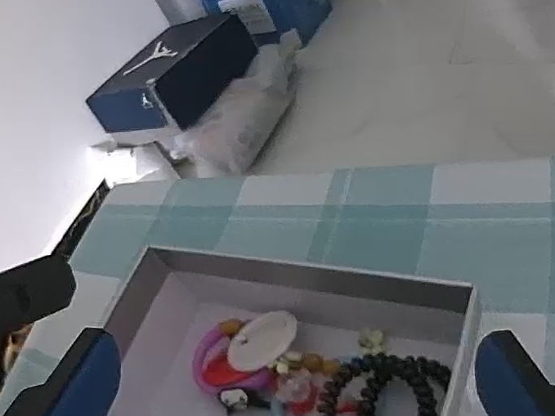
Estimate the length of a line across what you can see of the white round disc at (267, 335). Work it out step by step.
Actual size: about 4.2 cm
Edges: (231, 365), (293, 315)
Size in pixels = sqrt((293 - 231)^2 + (365 - 315)^2) = 80 px
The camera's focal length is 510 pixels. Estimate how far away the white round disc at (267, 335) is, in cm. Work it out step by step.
Depth = focal length * actual size / size in pixels = 510 * 4.2 / 80 = 26.8 cm
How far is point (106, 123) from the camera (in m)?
1.118
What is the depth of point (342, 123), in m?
1.103
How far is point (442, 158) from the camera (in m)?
0.924
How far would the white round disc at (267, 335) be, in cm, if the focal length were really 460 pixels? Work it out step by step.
Depth = focal length * actual size / size in pixels = 460 * 4.2 / 80 = 24.1 cm
